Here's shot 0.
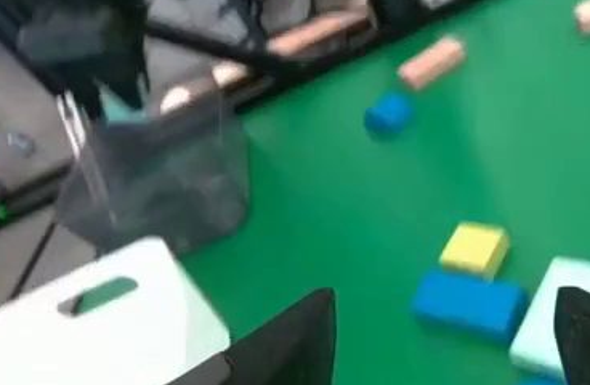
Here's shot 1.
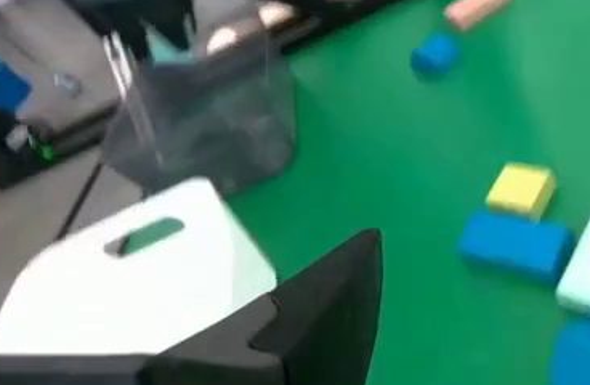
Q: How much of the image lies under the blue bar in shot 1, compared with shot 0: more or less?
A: more
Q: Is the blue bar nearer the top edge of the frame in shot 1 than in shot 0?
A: yes
